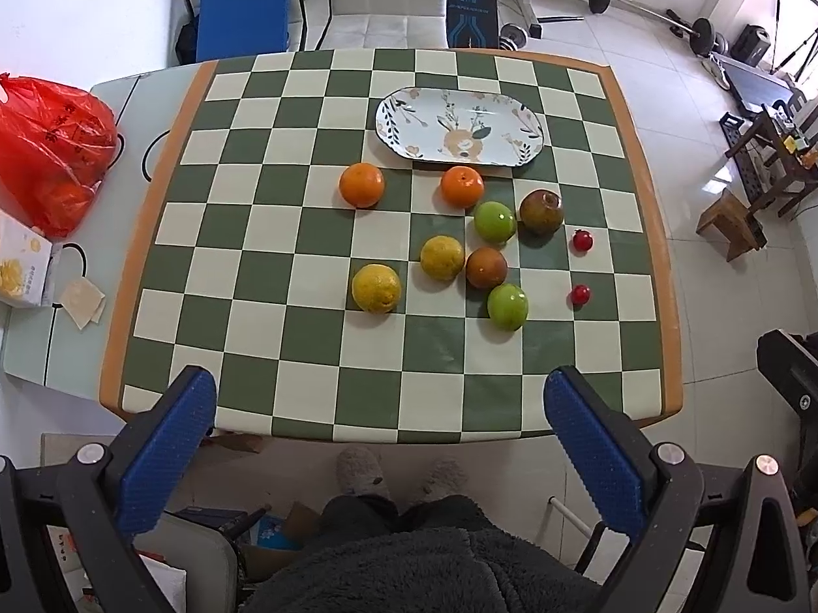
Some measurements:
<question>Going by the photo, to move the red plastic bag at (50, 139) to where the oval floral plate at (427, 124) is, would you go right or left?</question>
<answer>right</answer>
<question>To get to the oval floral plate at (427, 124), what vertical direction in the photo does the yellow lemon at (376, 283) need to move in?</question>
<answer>up</answer>
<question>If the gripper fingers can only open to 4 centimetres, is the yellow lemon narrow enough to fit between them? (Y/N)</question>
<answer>N</answer>
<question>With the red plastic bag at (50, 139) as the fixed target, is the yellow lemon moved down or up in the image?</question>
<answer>up</answer>
